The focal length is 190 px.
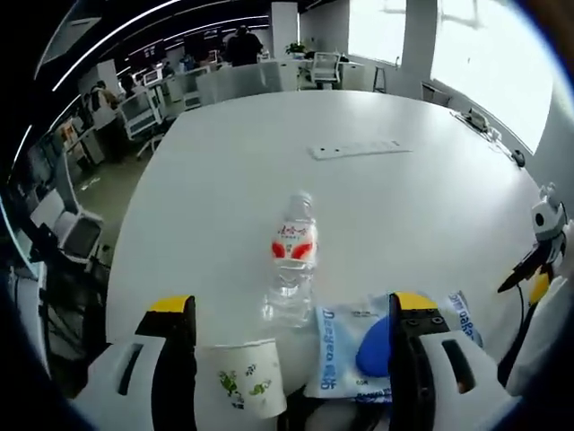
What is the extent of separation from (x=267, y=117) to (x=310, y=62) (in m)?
2.78

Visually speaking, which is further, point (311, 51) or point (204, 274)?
point (311, 51)

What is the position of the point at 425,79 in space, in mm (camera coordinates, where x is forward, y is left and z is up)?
(1651, -1876, 1884)

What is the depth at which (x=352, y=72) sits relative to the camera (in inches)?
95.31

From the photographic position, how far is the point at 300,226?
215 millimetres

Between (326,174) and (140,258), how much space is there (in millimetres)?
379

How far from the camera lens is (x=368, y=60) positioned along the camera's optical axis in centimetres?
253.7

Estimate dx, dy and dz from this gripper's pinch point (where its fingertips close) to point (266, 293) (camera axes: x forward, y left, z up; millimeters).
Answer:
(93, 29, -48)

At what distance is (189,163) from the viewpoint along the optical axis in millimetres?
400

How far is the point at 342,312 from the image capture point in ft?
0.61

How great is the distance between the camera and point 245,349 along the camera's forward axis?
0.12 metres

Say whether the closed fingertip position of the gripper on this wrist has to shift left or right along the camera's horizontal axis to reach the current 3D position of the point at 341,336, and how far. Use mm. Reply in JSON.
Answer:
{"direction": "right", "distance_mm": 54}

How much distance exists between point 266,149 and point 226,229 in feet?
0.74

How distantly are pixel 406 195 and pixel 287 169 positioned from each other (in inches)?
9.57

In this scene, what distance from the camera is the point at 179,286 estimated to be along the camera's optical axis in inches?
8.53

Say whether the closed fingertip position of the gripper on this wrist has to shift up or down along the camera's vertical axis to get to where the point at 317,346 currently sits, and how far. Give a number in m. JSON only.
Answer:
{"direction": "down", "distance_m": 0.099}

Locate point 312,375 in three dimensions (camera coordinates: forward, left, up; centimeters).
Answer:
(15.0, -2.2, -17.8)

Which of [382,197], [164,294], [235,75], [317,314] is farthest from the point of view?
[235,75]

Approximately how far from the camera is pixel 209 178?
36.0 cm

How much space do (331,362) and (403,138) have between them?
58.3 cm

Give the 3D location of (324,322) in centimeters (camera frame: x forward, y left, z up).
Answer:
(16.9, -3.2, -11.2)

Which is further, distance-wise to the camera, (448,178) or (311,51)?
(311,51)

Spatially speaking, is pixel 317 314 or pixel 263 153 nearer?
pixel 317 314

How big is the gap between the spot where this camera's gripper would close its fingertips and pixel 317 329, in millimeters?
109

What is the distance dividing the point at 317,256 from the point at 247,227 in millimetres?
111

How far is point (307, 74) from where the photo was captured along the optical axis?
2.60m

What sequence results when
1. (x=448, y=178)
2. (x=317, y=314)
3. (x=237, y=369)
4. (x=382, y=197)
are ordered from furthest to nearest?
1. (x=448, y=178)
2. (x=382, y=197)
3. (x=317, y=314)
4. (x=237, y=369)
